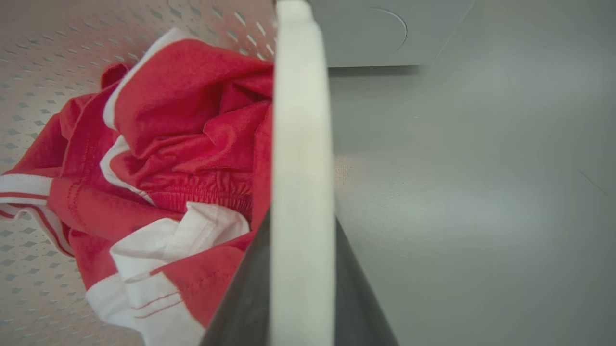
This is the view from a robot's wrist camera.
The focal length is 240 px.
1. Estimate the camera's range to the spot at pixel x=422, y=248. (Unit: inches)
approximately 8.7 inches
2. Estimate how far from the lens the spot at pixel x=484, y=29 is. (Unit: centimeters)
approximately 22.3 centimeters
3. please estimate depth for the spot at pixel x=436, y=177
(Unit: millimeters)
approximately 222 millimeters
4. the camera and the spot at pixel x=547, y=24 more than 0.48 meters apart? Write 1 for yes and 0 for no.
0
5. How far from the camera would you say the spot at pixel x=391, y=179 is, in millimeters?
approximately 228 millimeters
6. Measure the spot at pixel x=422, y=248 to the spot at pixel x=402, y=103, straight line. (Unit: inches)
approximately 5.6 inches
